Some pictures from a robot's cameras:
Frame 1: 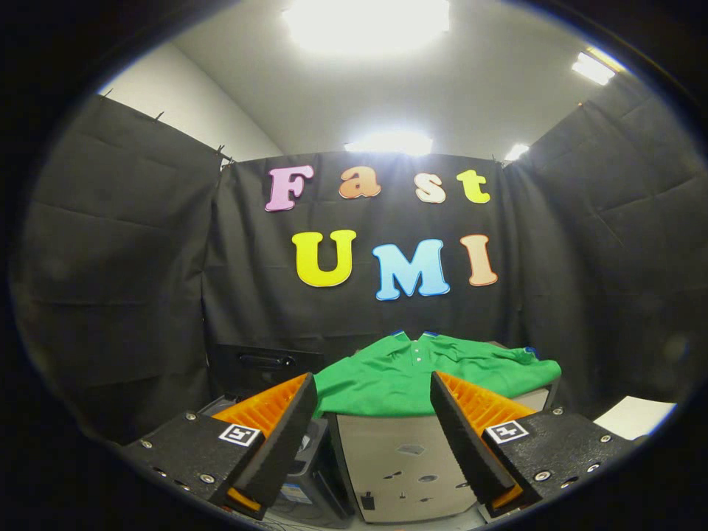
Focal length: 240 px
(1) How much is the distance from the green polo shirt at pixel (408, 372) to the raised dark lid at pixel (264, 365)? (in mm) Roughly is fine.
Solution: 408 mm
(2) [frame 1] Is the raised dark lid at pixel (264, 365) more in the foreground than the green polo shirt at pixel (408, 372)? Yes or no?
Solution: no
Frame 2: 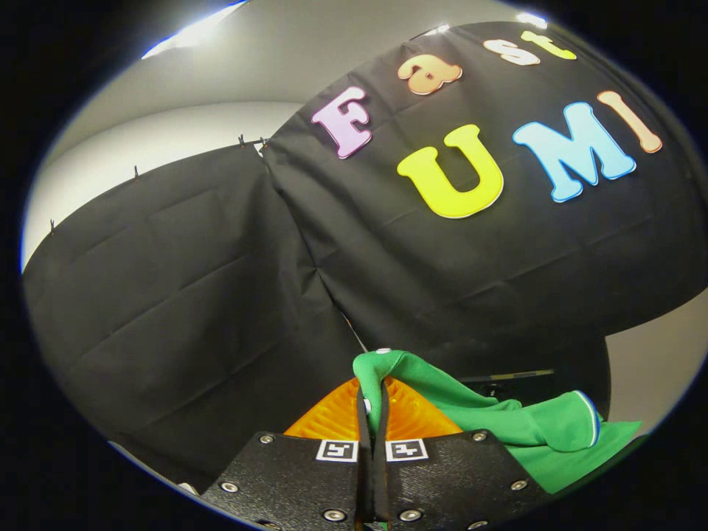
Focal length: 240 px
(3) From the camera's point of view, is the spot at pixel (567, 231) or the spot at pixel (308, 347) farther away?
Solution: the spot at pixel (308, 347)
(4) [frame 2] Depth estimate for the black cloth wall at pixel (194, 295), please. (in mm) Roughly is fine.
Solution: 648 mm
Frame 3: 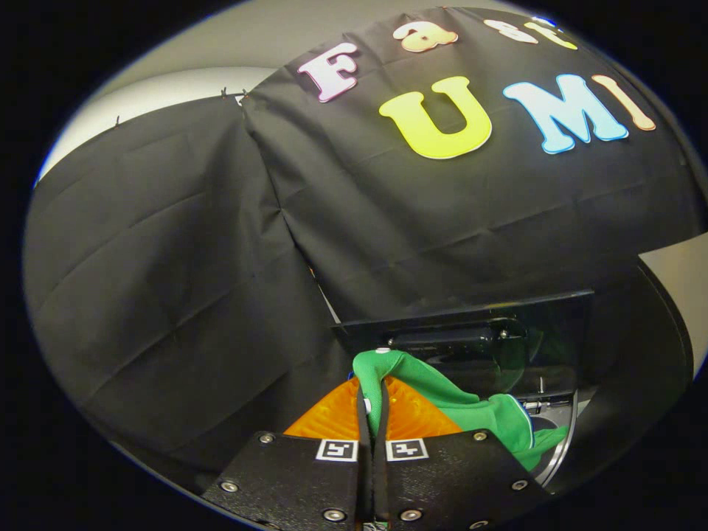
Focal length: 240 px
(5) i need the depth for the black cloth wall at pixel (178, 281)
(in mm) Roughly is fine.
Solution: 556 mm
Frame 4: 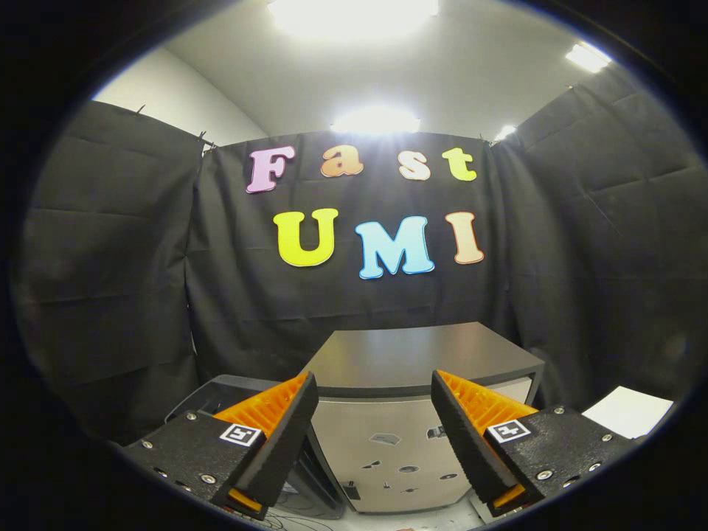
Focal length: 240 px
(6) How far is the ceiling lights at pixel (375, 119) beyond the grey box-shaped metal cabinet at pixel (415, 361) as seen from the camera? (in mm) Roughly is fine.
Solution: 2157 mm
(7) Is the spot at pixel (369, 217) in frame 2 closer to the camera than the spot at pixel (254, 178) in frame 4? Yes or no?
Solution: yes
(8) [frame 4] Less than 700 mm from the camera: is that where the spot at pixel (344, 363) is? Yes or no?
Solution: yes
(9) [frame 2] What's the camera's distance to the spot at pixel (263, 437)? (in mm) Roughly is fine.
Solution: 65 mm
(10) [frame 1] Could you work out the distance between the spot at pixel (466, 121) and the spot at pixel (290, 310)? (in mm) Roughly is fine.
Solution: 2890 mm
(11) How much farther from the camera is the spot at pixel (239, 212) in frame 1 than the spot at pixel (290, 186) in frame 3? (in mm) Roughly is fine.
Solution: 409 mm
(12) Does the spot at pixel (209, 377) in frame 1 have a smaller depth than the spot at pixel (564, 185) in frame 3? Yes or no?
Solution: no
